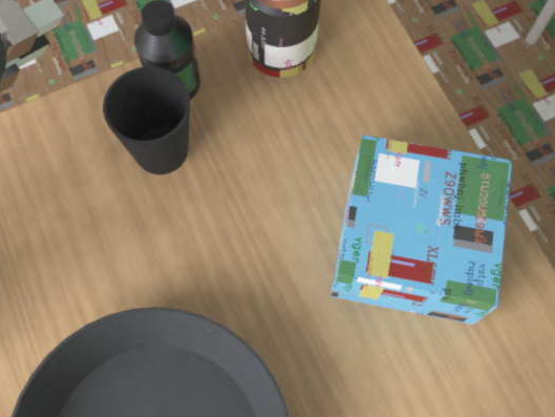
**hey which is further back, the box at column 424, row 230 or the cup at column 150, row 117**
The cup

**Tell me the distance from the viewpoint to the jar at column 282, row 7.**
625 millimeters

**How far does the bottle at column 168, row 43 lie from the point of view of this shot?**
635 millimeters

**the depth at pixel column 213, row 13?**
1870 millimeters

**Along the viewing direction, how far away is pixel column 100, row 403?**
603 millimeters

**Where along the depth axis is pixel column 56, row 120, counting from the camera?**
712 millimeters

